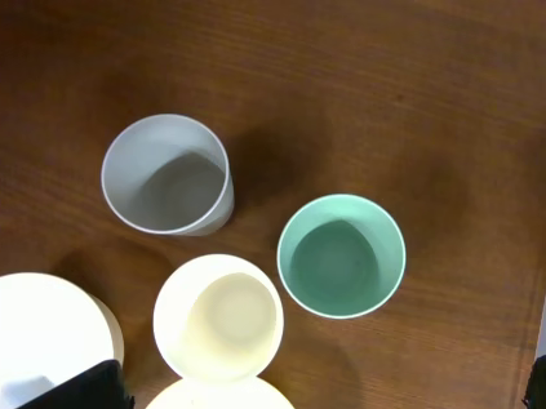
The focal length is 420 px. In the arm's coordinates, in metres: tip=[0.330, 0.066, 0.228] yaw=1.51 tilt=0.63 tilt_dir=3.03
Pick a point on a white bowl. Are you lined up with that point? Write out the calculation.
White bowl: at (26, 330)
Where the gripper would land, going straight down: (319, 328)
Offset right in the image ~ -0.223 m
Offset up in the image ~ -0.004 m
Image right, in the arm's axes = (cos(yaw), sin(yaw)) = (cos(1.51), sin(1.51)) = (0.061, 0.998)
Image up, in the arm's axes = (-sin(yaw), cos(yaw)) = (-0.998, 0.061)
Move = offset right * image right + offset up * image up = -0.223 * (0.061, 0.998) + (-0.004) * (-0.998, 0.061) = (-0.010, -0.223) m
Goal = tip + move = (0.330, 0.066) + (-0.010, -0.223) = (0.320, -0.157) m
Distance to move = sqrt((-0.010)**2 + (-0.223)**2) = 0.223 m
Lined up (within 0.02 m)? 0.223 >= 0.02, so no
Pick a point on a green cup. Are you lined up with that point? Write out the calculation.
Green cup: at (341, 250)
Where the gripper would land, going straight down: (319, 328)
Offset right in the image ~ 0.017 m
Offset up in the image ~ 0.061 m
Image right, in the arm's axes = (cos(yaw), sin(yaw)) = (cos(1.51), sin(1.51)) = (0.061, 0.998)
Image up, in the arm's axes = (-sin(yaw), cos(yaw)) = (-0.998, 0.061)
Move = offset right * image right + offset up * image up = 0.017 * (0.061, 0.998) + 0.061 * (-0.998, 0.061) = (-0.060, 0.021) m
Goal = tip + move = (0.330, 0.066) + (-0.060, 0.021) = (0.270, 0.087) m
Distance to move = sqrt((-0.060)**2 + 0.021**2) = 0.064 m
Lined up (within 0.02 m)? 0.064 >= 0.02, so no
